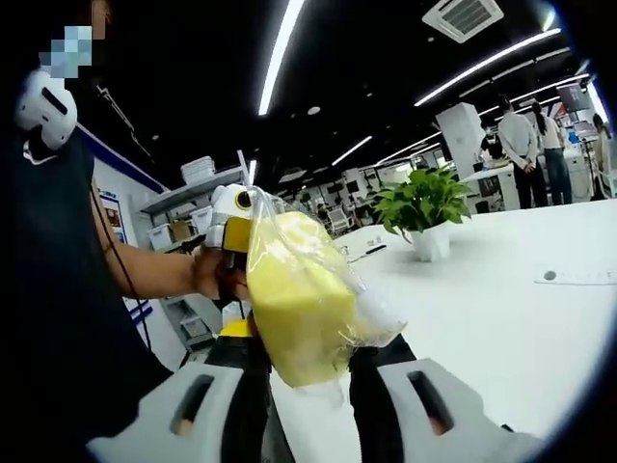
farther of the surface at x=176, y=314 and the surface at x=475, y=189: The surface at x=475, y=189.
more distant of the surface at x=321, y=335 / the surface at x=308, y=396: The surface at x=308, y=396.
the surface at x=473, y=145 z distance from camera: 3.6 m.
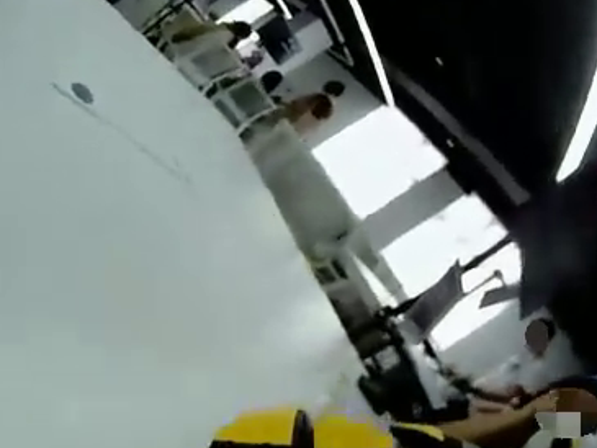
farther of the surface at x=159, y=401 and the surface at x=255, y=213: The surface at x=255, y=213.
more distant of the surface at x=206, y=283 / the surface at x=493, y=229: The surface at x=493, y=229.
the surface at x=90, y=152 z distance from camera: 0.3 m.
